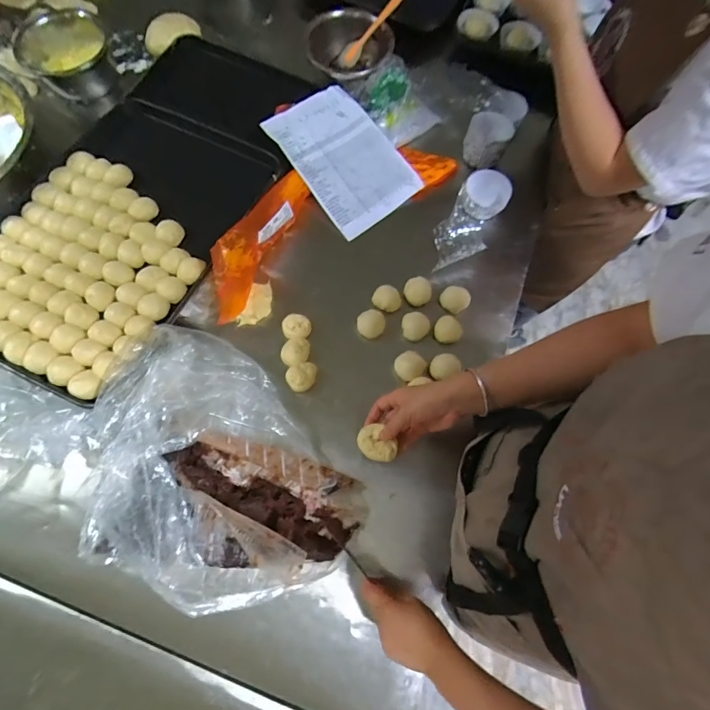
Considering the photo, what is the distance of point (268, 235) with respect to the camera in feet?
2.349

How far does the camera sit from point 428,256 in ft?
2.836

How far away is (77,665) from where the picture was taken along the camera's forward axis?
0.555 metres

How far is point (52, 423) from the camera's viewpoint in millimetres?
582

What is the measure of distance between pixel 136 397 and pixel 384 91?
2.548 ft

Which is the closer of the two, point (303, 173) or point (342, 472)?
point (342, 472)

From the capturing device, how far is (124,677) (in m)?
0.552

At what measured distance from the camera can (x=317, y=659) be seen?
56.4 centimetres

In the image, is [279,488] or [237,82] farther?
[237,82]

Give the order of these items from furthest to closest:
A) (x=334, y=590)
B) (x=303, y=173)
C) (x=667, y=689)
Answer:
(x=303, y=173)
(x=334, y=590)
(x=667, y=689)

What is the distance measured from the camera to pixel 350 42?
902 mm

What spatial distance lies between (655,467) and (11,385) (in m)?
0.804

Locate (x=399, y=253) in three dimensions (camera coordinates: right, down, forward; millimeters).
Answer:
(100, -229, 860)

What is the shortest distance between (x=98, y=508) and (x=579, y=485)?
1.908 feet

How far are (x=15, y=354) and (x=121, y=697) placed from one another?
54.8cm

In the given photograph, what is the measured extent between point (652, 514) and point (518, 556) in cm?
19.7

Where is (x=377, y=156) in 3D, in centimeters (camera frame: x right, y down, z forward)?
(4.8, -42.5, 81.5)

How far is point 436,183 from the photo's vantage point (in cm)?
85.2

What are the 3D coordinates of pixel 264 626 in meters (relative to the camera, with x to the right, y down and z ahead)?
(-0.137, 0.410, 0.574)

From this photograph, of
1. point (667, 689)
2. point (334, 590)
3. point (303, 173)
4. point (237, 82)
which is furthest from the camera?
point (237, 82)

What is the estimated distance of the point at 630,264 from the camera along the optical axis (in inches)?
66.46

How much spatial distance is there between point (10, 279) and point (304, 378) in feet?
1.790

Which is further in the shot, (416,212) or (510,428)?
(416,212)
